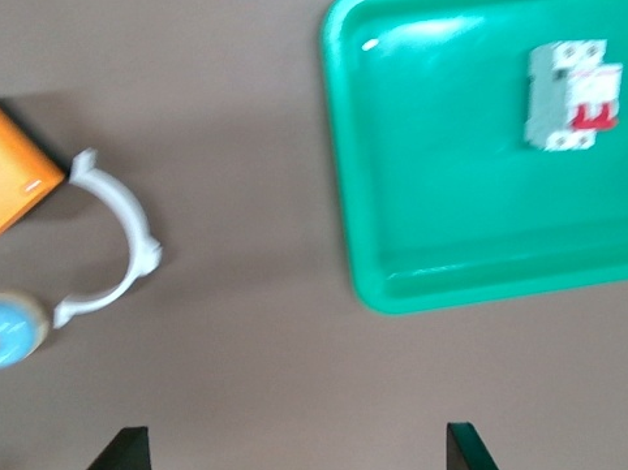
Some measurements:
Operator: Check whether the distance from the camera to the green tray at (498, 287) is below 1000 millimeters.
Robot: yes
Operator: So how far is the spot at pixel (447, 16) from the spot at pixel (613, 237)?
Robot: 250 millimeters
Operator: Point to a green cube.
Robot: not in frame
